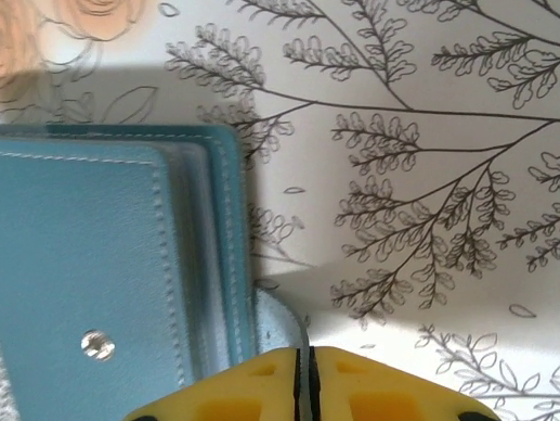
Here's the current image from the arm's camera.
how far away is pixel <505, 207> from the small metal snap near <96, 345>
(1) 10.4 cm
(2) 19.9 cm
(3) 38.4 cm
Answer:
(1)
How far from the camera would you say the small metal snap near <96, 345> is?
(1) 11.1 cm
(2) 23.7 cm
Answer:
(1)
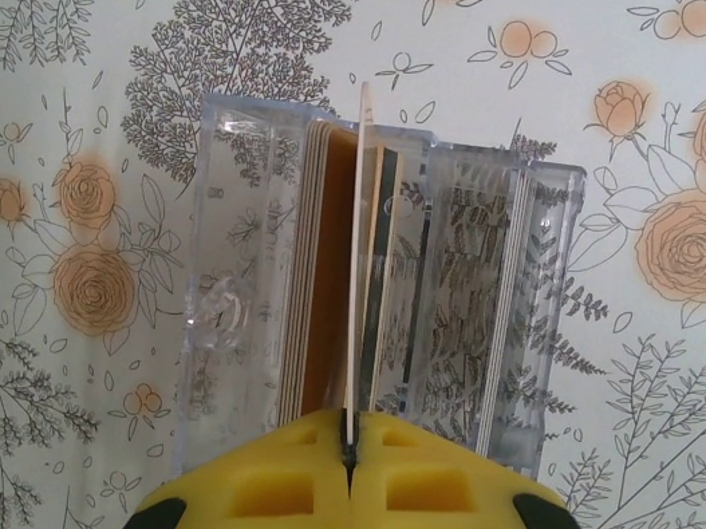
how far away is pixel <574, 356> from pixel <153, 393>
(1) 17.3 cm
(2) 126.2 cm
(3) 65.0 cm
(4) 33.5 cm
Answer:
(1)
How far from the camera would you say pixel <47, 239> is?
(1) 15.4 cm
(2) 22.3 cm
Answer:
(2)
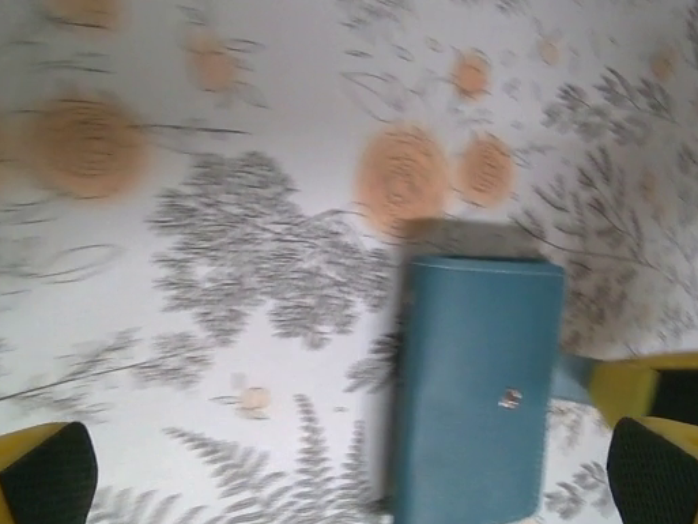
how far away is the card holder near <472, 400> from pixel <617, 347>
(1) 24.3 cm
(2) 12.4 cm
(3) 47.6 cm
Answer:
(2)
How far from the camera would you say pixel <270, 354> is?
(1) 26.4 cm
(2) 7.4 cm
(3) 11.3 cm
(4) 17.3 cm
Answer:
(4)
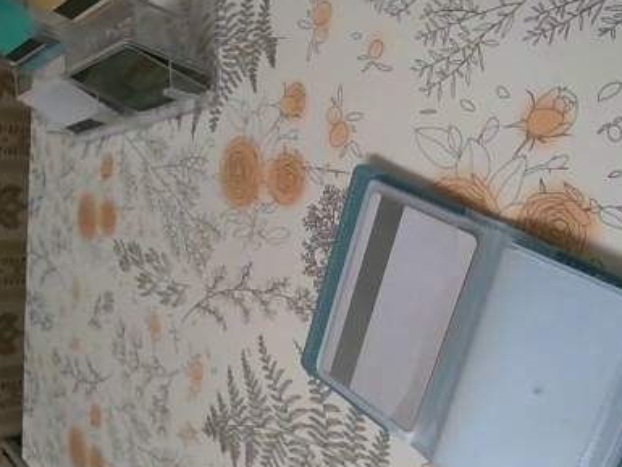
how far away is pixel <131, 306> from the grey card near <395, 323>
(1) 15.6 cm
(2) 25.9 cm
(3) 43.2 cm
Answer:
(2)
How far from the camera would you say the grey card near <395, 323> is?
(1) 5.6 cm
(2) 26.2 cm
(3) 2.6 cm
(4) 12.1 cm
Answer:
(2)
